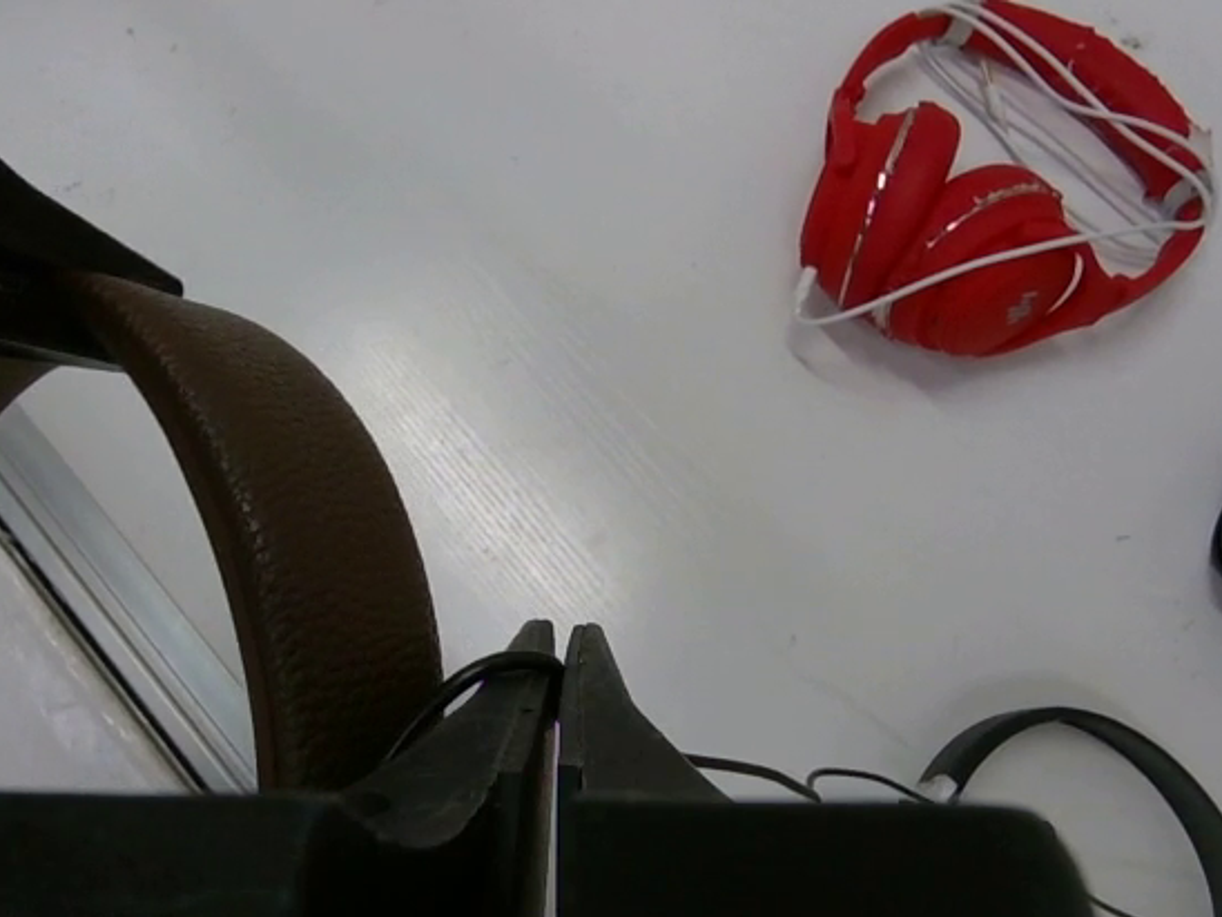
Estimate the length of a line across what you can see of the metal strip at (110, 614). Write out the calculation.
Actual size ~ 3.9 cm
Opposite edges: (85, 635), (155, 580)
Size in pixels = sqrt((155 - 85)**2 + (635 - 580)**2) = 89 px
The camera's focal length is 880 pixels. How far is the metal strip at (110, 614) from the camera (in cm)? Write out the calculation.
Distance from the camera = focal length * actual size / size in pixels = 880 * 3.9 / 89 = 38.6 cm
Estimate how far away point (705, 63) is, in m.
0.451
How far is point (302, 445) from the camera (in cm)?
13.1
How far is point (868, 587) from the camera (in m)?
0.393
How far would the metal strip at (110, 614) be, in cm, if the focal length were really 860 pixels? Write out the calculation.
Distance from the camera = focal length * actual size / size in pixels = 860 * 3.9 / 89 = 37.7 cm
